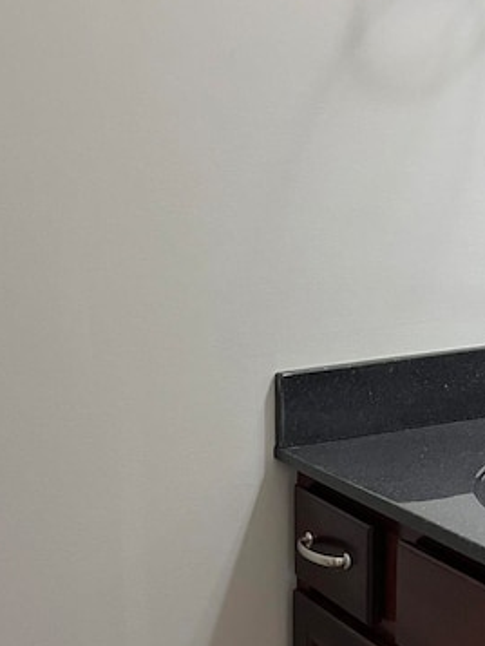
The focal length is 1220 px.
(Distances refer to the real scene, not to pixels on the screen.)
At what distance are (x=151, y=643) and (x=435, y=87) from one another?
33.3 inches

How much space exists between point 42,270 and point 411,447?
21.5 inches

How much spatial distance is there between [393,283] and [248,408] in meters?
0.27

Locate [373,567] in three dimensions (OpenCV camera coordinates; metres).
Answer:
(0.16, 0.30, 1.48)

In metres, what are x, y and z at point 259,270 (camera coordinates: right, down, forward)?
(0.02, -0.07, 1.63)

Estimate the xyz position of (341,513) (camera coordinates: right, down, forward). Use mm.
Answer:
(126, 242, 1539)

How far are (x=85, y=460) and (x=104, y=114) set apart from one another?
0.43 metres

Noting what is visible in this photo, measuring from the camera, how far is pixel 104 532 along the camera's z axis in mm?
1579

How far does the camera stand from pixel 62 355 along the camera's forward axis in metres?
1.52

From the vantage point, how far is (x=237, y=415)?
1642mm

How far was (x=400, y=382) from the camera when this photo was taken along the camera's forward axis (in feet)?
5.66

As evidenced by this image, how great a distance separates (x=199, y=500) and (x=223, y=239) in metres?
0.35

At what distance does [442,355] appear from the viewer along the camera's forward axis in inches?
69.0

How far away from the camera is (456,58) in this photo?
1711 mm

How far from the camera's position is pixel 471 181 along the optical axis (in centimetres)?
175

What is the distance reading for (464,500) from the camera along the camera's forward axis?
55.2 inches

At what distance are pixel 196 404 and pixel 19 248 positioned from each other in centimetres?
32

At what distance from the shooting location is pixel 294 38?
161 centimetres
